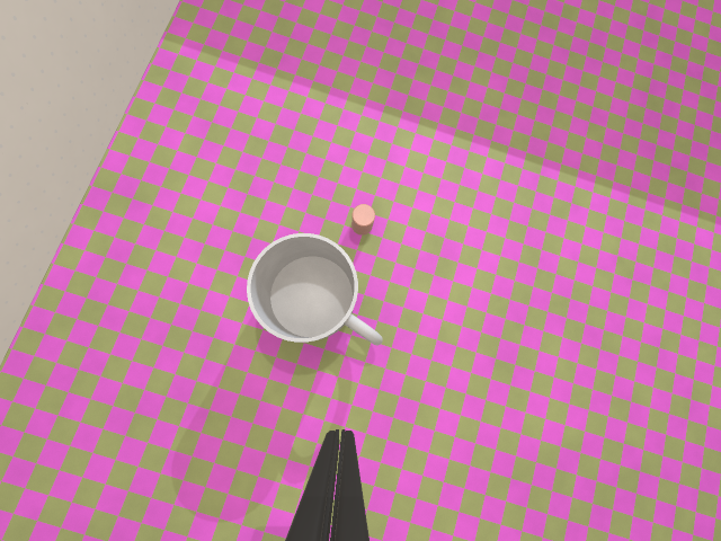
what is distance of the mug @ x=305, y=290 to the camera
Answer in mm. ~376 millimeters
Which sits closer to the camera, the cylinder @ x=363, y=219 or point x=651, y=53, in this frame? the cylinder @ x=363, y=219
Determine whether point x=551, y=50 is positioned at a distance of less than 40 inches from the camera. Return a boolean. true
